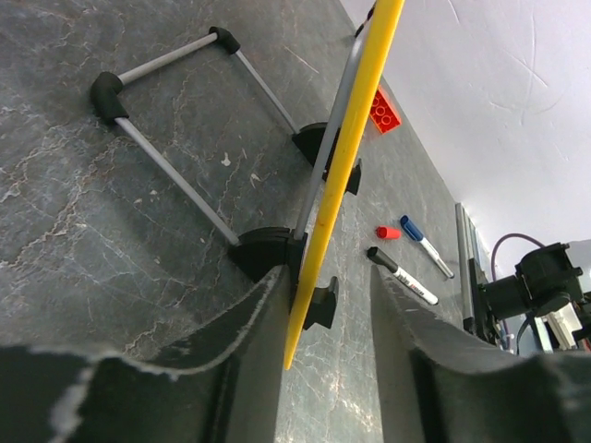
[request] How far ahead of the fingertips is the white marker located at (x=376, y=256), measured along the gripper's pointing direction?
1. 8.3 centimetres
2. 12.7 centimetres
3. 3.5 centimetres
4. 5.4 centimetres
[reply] 2
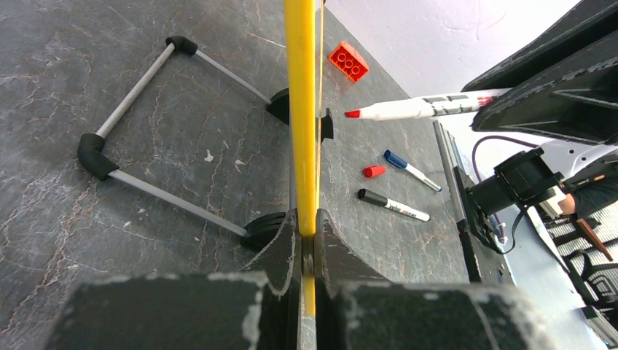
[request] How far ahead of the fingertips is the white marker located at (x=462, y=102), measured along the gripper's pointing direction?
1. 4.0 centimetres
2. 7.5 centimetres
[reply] 1
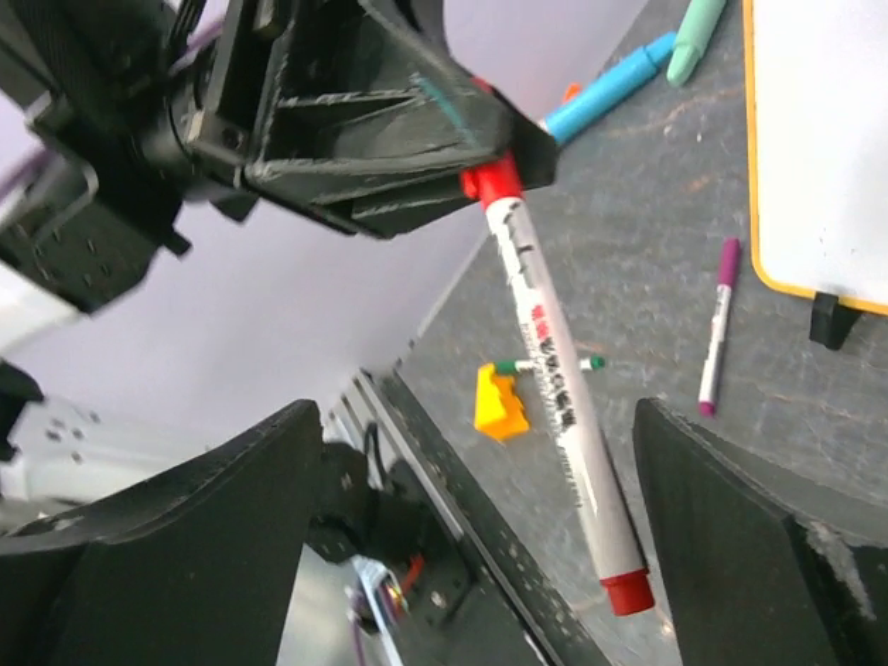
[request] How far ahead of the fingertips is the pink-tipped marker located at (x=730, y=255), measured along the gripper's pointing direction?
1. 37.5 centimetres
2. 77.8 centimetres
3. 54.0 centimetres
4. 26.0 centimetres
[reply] 4
